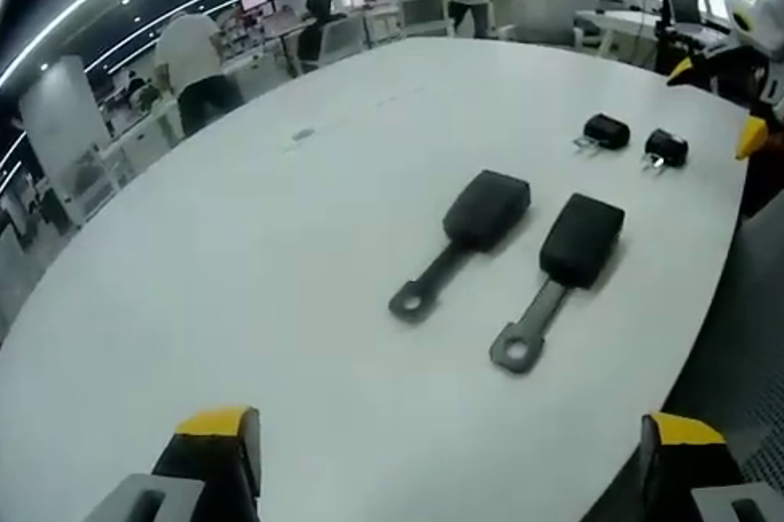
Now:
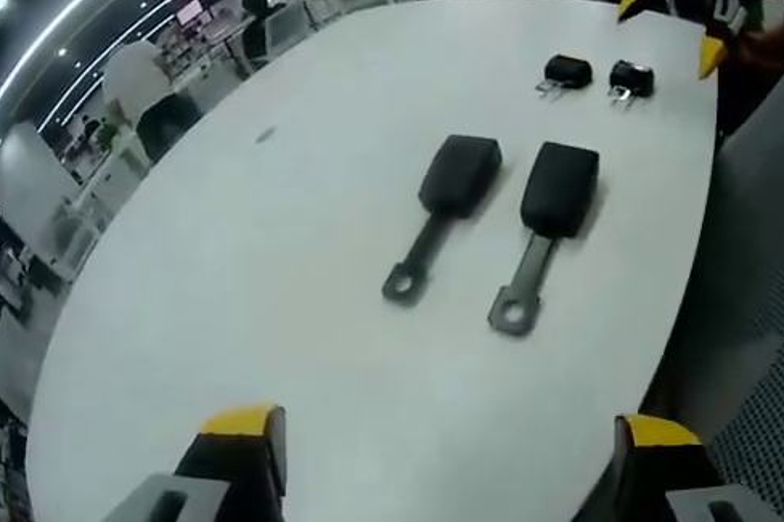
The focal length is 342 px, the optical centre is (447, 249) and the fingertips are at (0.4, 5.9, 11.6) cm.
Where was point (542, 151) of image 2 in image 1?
[570, 201]
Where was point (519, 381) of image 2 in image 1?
[511, 419]
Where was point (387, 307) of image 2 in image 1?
[391, 323]
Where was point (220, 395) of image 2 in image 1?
[203, 384]
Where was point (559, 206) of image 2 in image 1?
[578, 257]
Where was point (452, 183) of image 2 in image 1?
[477, 216]
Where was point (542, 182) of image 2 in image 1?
[565, 230]
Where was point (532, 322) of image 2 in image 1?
[534, 362]
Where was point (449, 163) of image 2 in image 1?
[478, 196]
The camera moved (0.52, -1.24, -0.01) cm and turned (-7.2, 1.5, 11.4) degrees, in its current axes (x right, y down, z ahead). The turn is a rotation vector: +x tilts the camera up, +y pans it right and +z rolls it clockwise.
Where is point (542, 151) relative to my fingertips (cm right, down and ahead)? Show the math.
Same point in image 1: (570, 201)
Lens distortion: small
With the camera's turn undone = (570, 201) rotated by (7.2, -1.5, -11.4) degrees = (547, 134)
Parallax in y = 134 - 151 = -17 px
Pixels from centre = 134 - 249 = -115 px
Depth = (focal length * move down - pixels from centre * move ahead) / parallax = (342 * (-1.24) - (-115) * (-0.01)) / (-17) = (-424.08 - 1.15) / (-17) = -425.23 / (-17) = 25.0 cm
Right of the camera ≈ 7.3 cm
Down from the camera ≈ -7.6 cm
From the fingertips = (right, down, depth) - fingertips = (7.3, -7.6, 25.0) - (0.4, 5.9, 11.6) = (6.9, -13.5, 13.4) cm
Would closing now pinch that exact spot? no
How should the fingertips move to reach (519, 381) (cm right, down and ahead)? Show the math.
Same point in image 1: (511, 419)
Lens distortion: too large to triangulate
Estimated depth ≈ 19.5 cm
Right of the camera ≈ 4.4 cm
Down from the camera ≈ 8.1 cm
From the fingertips = (right, down, depth) - fingertips = (4.4, 8.1, 19.5) - (0.4, 5.9, 11.6) = (4.0, 2.2, 7.9) cm
Would closing now pinch that exact spot? no
